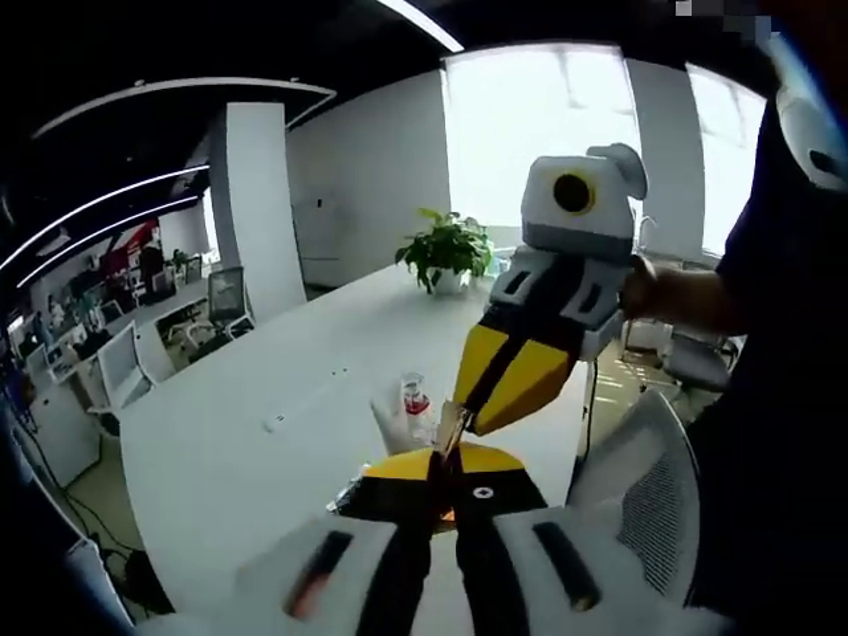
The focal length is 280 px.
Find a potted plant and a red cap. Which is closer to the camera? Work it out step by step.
Potted plant: pixel (448, 249), depth ≈ 106.7 cm
Red cap: pixel (418, 404), depth ≈ 40.5 cm
Comparison: 40.5 < 106.7
Closer: red cap
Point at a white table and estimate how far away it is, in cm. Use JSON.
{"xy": [239, 437], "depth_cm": 48.0}
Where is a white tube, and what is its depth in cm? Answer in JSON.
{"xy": [387, 424], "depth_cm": 35.7}
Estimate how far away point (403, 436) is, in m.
0.376
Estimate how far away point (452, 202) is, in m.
2.497
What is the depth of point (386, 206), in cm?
282.4
